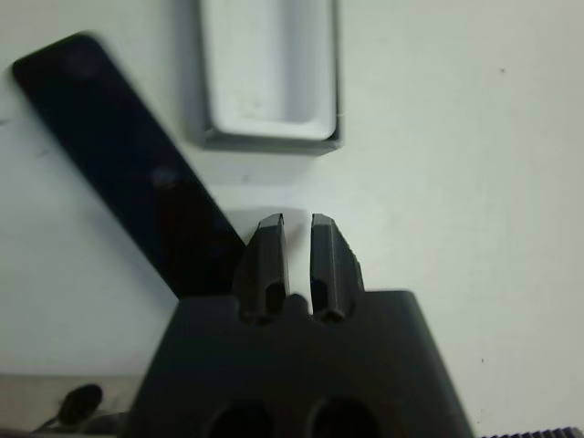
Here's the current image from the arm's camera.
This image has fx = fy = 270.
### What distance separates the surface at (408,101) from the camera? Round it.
14cm

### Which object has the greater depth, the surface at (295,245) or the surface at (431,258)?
the surface at (431,258)

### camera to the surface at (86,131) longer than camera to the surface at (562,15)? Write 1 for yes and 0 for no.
0

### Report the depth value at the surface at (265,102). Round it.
11cm

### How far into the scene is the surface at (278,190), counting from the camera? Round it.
12cm

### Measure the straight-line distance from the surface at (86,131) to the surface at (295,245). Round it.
8cm

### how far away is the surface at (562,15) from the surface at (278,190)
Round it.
25cm

